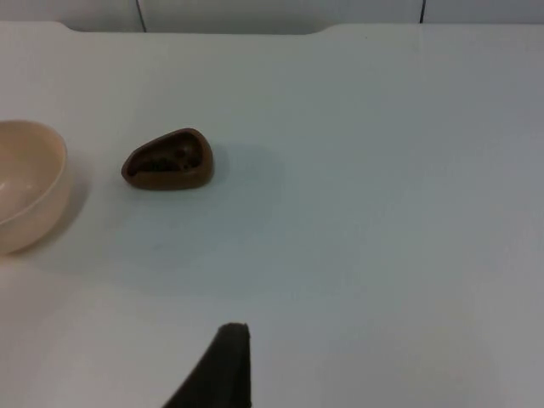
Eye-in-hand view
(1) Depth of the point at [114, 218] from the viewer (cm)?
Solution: Close to 51.8 cm.
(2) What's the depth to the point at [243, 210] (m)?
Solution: 0.513 m.
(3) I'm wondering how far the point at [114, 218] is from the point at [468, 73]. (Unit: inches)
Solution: Straight line: 17.6 in.
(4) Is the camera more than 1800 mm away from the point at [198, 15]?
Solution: Nope
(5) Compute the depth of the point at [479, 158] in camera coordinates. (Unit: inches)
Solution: 21.2 in or so.
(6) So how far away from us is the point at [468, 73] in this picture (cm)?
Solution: 63.2 cm or so.
